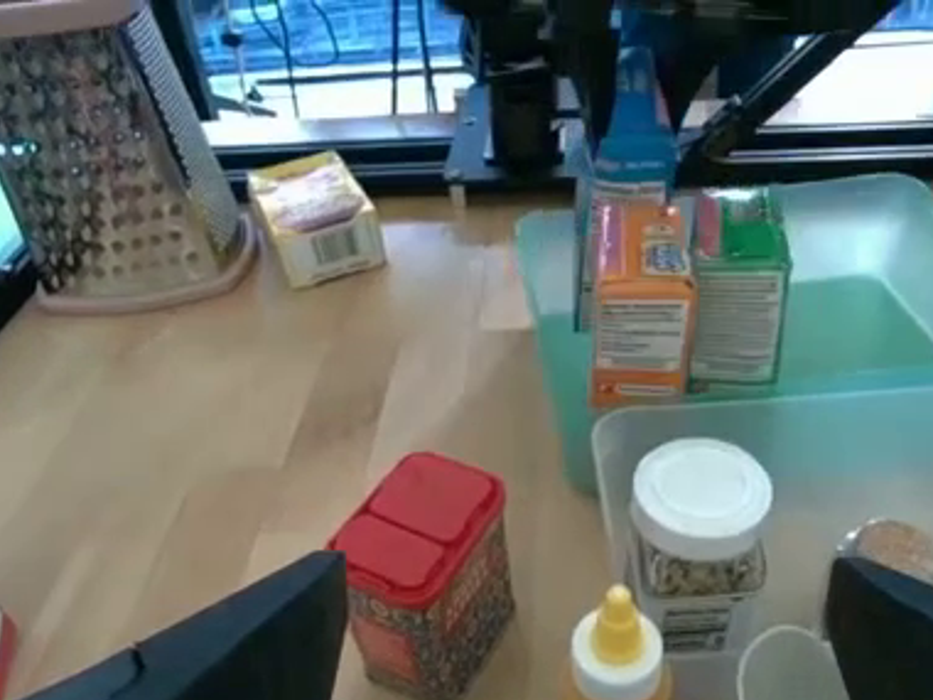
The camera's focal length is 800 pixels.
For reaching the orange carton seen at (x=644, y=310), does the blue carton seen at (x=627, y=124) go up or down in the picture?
Down.
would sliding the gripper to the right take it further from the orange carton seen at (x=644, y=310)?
Nope.
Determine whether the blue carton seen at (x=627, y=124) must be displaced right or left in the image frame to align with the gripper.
Left.
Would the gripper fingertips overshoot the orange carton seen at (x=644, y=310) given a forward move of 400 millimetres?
Yep.
